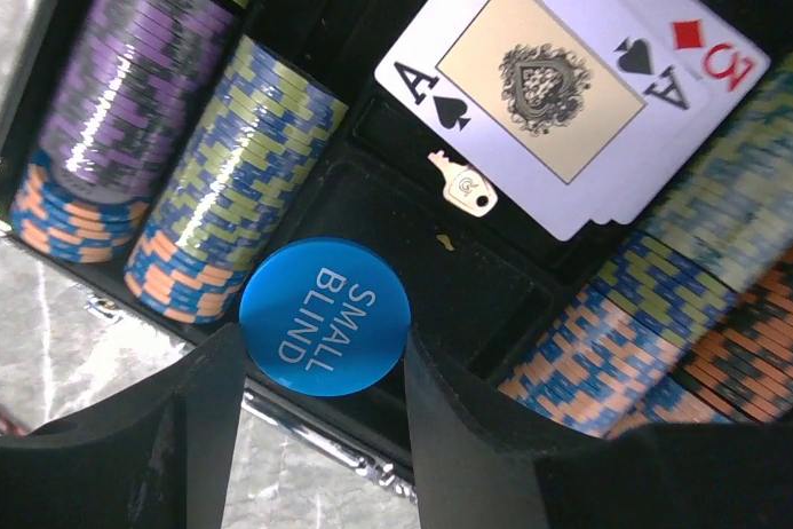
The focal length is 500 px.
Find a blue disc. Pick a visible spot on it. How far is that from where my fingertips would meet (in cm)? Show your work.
Where the fingertips would meet: pixel (323, 335), depth: about 14.9 cm
Blue disc: pixel (325, 312), depth: about 13.8 cm
Forward = object depth - fingertip depth = 13.8 - 14.9 = -1.1 cm
Right of the fingertips: about 0.1 cm
Down from the fingertips: about -0.8 cm
Straight-line distance = sqrt(forward^2 + right^2 + down^2) = sqrt((-1.1)^2 + 0.1^2 + (-0.8)^2) = 1.4 cm
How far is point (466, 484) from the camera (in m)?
0.07
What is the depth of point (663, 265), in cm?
15.8
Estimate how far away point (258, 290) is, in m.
0.14
